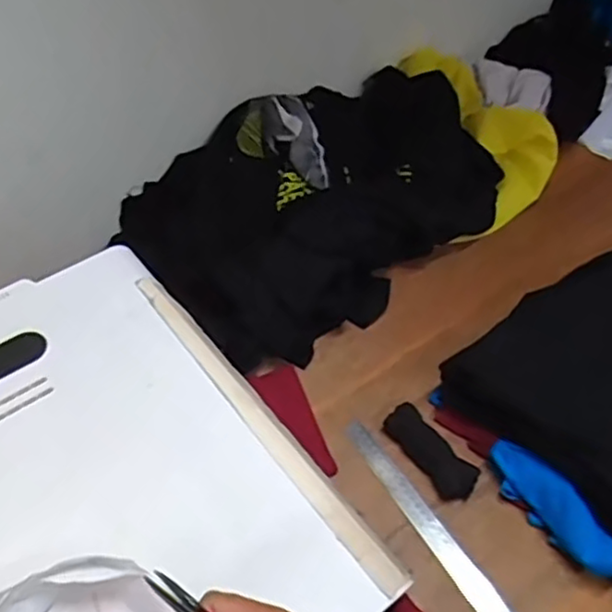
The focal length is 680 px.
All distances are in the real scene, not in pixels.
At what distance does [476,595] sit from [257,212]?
56.3cm

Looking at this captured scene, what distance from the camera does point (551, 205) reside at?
43.43 inches

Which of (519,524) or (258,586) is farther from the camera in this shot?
(519,524)

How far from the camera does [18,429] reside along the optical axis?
654mm

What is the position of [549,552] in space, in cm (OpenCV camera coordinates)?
(27.1, 27.5, 76.2)

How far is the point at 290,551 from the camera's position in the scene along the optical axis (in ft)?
1.96

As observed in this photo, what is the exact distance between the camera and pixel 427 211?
106.8cm

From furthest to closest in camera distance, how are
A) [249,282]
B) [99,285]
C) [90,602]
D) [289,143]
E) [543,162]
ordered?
1. [543,162]
2. [289,143]
3. [249,282]
4. [99,285]
5. [90,602]

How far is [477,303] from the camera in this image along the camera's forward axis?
101.0 cm

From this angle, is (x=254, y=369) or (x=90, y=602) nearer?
(x=90, y=602)

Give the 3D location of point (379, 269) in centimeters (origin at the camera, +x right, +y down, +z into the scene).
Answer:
(10.9, -5.5, 100.1)

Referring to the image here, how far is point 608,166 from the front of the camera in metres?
1.21

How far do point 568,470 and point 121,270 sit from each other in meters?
0.55

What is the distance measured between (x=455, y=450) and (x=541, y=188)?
0.49 metres

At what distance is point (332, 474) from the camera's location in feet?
2.67

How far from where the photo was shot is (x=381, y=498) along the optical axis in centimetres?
79.5

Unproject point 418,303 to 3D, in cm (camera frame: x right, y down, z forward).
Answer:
(16.3, -0.4, 98.2)

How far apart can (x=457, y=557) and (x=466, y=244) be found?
0.49 m

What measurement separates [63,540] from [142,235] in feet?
1.59

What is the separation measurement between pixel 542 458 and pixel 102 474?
48.3 cm

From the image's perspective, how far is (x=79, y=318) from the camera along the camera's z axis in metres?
0.73

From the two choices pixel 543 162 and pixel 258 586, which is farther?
pixel 543 162

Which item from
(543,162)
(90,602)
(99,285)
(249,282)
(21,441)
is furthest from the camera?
(543,162)
